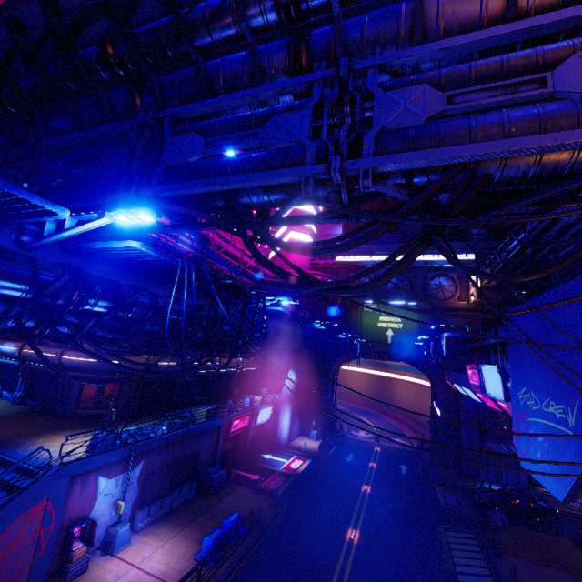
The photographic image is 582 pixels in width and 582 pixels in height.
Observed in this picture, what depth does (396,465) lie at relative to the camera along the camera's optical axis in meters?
31.6

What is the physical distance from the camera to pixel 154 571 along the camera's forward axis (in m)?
13.6

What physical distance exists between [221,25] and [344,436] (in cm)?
4357

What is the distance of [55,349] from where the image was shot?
21734 millimetres

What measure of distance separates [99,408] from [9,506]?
38.1 feet

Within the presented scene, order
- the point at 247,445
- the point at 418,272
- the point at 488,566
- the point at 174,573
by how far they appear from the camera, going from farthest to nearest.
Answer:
the point at 418,272 → the point at 247,445 → the point at 488,566 → the point at 174,573

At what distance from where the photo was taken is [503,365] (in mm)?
14477

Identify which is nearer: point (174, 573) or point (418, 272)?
point (174, 573)

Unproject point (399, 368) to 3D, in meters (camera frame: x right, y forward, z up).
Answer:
(20.83, 55.78, -14.90)

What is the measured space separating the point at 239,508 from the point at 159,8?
24.9 metres

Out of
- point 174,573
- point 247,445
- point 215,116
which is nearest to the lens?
point 215,116

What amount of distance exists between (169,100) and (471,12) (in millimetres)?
7184

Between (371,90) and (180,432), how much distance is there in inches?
840

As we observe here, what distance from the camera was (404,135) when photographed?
18.2 ft

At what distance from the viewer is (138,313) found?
9.69m

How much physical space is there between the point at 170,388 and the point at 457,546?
80.6ft

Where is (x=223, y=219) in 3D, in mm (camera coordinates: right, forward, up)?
(-1765, 7582, 1860)

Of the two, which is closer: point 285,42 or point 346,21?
point 346,21

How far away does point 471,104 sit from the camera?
482 cm

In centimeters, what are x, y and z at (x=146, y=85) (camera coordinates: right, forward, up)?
(-411, 830, 588)

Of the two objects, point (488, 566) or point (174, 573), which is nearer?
point (174, 573)

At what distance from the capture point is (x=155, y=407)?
998 inches

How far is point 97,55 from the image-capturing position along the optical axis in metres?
7.71
